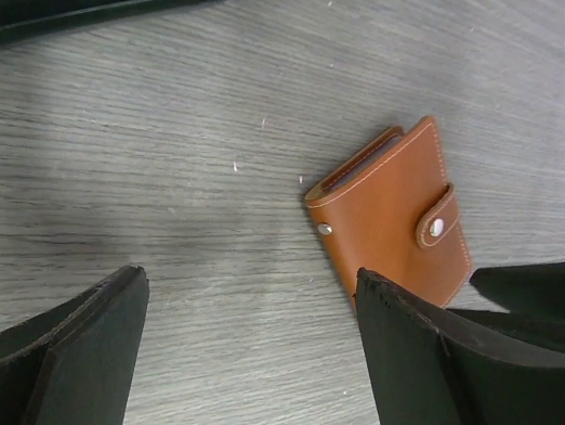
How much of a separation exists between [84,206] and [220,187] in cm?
5.3

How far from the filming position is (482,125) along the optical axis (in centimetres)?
27.1

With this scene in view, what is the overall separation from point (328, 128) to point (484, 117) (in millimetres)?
126

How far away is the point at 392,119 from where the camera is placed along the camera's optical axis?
22.5 cm

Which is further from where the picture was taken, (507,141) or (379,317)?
(507,141)

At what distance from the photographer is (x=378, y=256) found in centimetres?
20.7

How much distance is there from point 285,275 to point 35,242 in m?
0.106

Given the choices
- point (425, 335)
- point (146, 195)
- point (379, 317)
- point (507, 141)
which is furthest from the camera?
point (507, 141)

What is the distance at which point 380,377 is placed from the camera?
121mm

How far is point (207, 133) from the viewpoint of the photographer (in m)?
0.167

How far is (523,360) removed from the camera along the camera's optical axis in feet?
0.228

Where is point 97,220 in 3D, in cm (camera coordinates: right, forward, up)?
(-6.5, 14.7, -0.3)

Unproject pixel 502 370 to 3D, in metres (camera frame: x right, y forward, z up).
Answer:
(0.033, 0.063, -0.023)

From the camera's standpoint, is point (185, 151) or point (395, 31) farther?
point (395, 31)

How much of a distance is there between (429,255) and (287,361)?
0.307 ft

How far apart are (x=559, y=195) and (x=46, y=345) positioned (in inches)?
14.78

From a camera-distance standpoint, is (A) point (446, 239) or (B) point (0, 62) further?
(A) point (446, 239)

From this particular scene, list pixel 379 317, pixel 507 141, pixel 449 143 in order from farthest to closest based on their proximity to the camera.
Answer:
pixel 507 141, pixel 449 143, pixel 379 317

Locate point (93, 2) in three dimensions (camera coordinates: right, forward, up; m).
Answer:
(-0.049, 0.109, 0.054)

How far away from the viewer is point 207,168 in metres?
0.169

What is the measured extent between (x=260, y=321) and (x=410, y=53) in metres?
0.156

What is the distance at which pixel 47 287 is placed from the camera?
0.140 meters

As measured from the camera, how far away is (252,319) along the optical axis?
191mm
